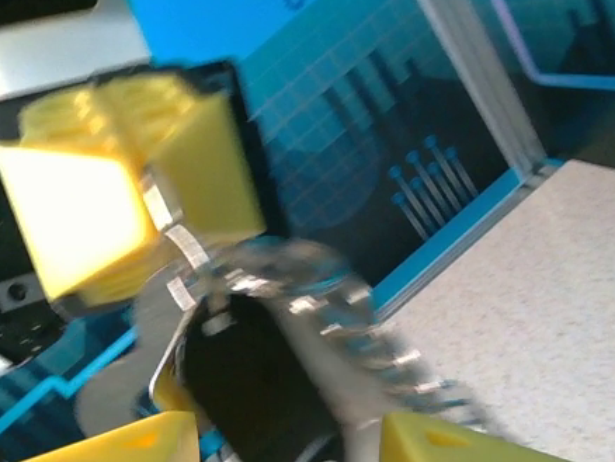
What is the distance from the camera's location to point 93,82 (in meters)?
0.158

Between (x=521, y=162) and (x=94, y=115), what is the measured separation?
0.888m

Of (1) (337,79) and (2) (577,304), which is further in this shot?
(1) (337,79)

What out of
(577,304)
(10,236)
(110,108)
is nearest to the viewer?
(110,108)

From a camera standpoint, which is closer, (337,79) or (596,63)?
(596,63)

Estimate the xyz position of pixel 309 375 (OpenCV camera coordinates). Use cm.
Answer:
(0.0, 2.8, 10.5)

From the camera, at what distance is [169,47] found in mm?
697

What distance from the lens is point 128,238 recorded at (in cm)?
10.0

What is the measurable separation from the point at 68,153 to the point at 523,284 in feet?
2.309

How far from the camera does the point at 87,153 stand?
0.333 ft

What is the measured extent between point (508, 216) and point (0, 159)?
808 mm

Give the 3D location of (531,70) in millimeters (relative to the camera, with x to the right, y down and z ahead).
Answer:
(311, -223, 778)

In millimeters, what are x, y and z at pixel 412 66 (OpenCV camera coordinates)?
(154, -242, 820)

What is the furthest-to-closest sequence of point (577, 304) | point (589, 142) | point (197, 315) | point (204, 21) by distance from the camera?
1. point (589, 142)
2. point (204, 21)
3. point (577, 304)
4. point (197, 315)

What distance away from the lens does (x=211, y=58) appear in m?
0.719

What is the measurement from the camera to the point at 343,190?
0.843m

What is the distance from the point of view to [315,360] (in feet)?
0.336

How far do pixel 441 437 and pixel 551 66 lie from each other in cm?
76.7

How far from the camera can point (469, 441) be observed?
7.8 cm

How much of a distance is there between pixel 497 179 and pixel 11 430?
853 mm

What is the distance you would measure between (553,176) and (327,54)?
387mm

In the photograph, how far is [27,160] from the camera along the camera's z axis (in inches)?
4.17
